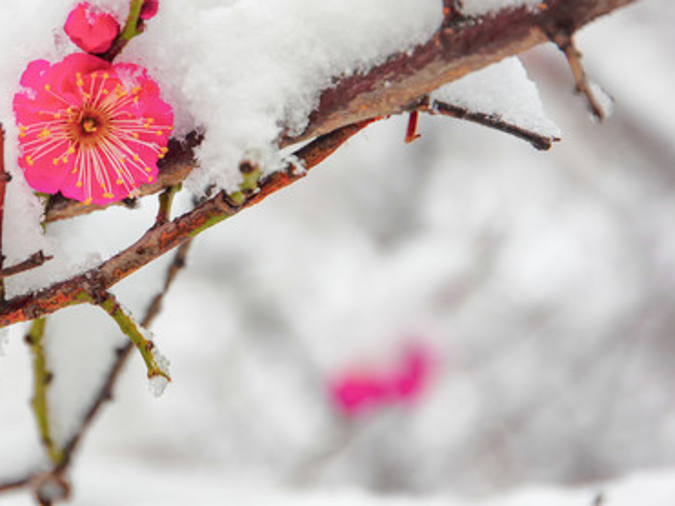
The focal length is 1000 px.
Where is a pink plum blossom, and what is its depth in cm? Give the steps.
Location: (90, 128)
Endpoints: (13, 104), (166, 150)
Size in the image = √((166 - 13)² + (150 - 104)²) = 160 px
Actual size ≈ 2.4 cm
Depth = focal length × actual size / size in the image = 1000 × 2.4 / 160 = 15.0 cm
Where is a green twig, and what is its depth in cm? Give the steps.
Location: (42, 388)
Endpoints: (33, 321), (55, 466)
Size in the image = √((55 - 33)² + (466 - 321)²) = 147 px
Actual size ≈ 2.8 cm
Depth = focal length × actual size / size in the image = 1000 × 2.8 / 147 = 19.0 cm
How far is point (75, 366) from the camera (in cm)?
20.2
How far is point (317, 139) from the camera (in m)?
0.15
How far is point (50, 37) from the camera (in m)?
0.15
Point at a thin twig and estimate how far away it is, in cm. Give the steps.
Location: (124, 357)
Endpoints: (59, 468), (191, 239)
Size in the image = √((191 - 59)² + (468 - 239)²) = 264 px
Actual size ≈ 5.0 cm
Depth = focal length × actual size / size in the image = 1000 × 5.0 / 264 = 18.9 cm
